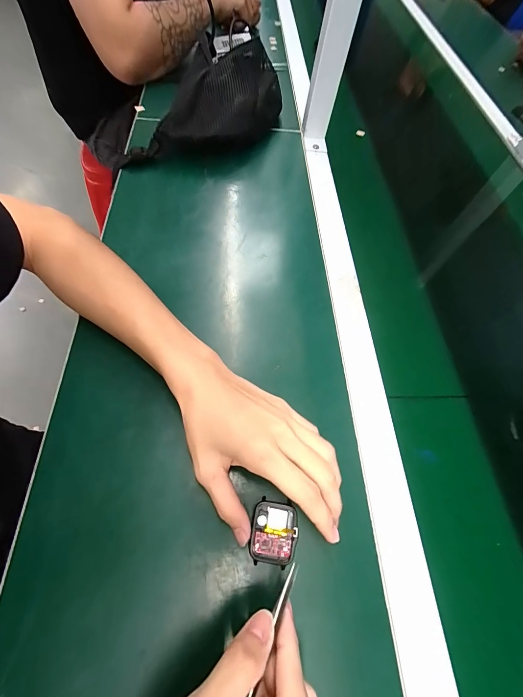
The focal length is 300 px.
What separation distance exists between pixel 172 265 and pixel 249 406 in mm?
233

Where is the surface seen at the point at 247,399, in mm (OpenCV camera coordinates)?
(-12, 45, 260)

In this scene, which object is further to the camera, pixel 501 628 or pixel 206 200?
pixel 206 200

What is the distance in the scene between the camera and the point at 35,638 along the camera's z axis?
8.51 inches

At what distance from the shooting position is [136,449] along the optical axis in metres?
0.29

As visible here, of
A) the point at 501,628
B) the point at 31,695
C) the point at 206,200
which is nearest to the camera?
the point at 31,695

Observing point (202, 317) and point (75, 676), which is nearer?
point (75, 676)

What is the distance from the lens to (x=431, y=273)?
0.82 meters

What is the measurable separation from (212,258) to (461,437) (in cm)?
37.4

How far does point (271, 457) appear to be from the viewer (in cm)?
22.3

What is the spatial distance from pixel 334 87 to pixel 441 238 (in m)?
0.49

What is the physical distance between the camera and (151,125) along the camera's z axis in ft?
1.84

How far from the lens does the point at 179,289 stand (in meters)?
0.37

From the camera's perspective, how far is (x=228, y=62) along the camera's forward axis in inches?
19.12

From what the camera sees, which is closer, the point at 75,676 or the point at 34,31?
the point at 75,676

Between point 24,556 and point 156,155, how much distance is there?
53.8 cm

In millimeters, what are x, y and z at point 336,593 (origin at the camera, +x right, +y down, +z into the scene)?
(98, 323, 396)

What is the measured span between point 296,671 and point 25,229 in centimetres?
42.2

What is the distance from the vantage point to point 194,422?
0.840 ft

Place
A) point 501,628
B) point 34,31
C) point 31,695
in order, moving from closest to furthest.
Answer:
point 31,695, point 501,628, point 34,31

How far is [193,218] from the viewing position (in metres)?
0.43

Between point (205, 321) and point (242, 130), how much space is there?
36.5cm

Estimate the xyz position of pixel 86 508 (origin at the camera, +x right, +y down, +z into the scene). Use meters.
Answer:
(-0.156, 0.142, 0.266)
